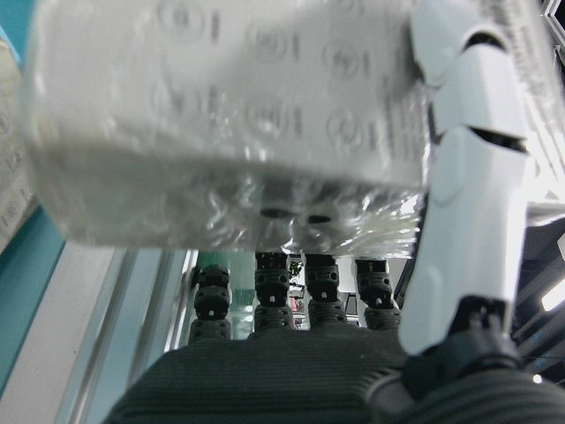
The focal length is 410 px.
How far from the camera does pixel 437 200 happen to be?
84 millimetres

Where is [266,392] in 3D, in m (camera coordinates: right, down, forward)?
(-0.004, 0.037, 0.086)

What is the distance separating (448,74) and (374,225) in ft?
0.215

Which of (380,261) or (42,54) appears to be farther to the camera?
(380,261)

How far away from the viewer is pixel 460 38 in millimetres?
91

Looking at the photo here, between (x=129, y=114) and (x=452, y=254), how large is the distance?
0.258 feet

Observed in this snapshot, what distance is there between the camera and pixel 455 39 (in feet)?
0.304

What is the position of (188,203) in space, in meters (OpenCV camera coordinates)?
(-0.029, -0.003, 0.125)

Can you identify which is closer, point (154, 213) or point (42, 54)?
point (42, 54)

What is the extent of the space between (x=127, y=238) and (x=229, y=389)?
0.282 feet

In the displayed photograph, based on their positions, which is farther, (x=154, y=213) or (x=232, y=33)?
(x=154, y=213)

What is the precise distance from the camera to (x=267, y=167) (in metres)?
0.104

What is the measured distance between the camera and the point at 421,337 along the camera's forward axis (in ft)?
0.262

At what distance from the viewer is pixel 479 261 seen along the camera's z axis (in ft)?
0.251

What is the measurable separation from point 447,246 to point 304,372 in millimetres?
42

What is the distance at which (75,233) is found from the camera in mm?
145

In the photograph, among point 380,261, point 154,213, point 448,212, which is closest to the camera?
point 448,212

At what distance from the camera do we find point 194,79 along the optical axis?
0.340ft

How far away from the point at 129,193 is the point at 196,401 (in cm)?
6.1

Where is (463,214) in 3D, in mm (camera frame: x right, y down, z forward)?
(35, 0, 79)

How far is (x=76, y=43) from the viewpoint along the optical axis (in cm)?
10.0

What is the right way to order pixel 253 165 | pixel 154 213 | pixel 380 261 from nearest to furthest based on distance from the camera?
pixel 253 165 → pixel 154 213 → pixel 380 261
